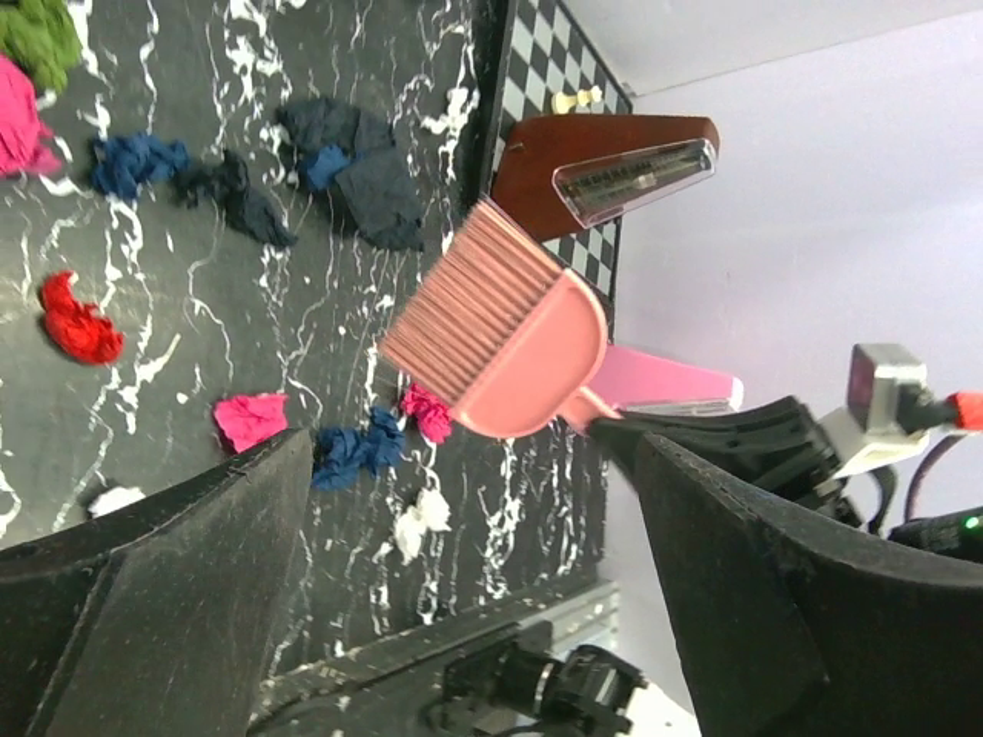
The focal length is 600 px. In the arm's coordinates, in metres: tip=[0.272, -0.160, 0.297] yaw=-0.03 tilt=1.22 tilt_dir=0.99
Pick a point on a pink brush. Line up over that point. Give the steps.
Pink brush: pixel (499, 333)
Going straight down, the gripper lands at: (36, 420)
Offset right in the picture: about 0.164 m
Offset up in the picture: about 0.051 m
Picture right, in the arm's axes = (cos(yaw), sin(yaw)) = (cos(-0.03), sin(-0.03)) = (1.000, -0.030)
Picture up, in the arm's axes = (-sin(yaw), cos(yaw)) = (0.030, 1.000)
Move = offset right * picture right + offset up * picture up = 0.164 * (1.000, -0.030) + 0.051 * (0.030, 1.000) = (0.166, 0.046) m
Target = tip + move = (0.272, -0.160) + (0.166, 0.046) = (0.438, -0.114) m
Length of the move = sqrt(0.166^2 + 0.046^2) = 0.172 m
Already lined up (within 0.02 m)? 0.172 >= 0.02, so no
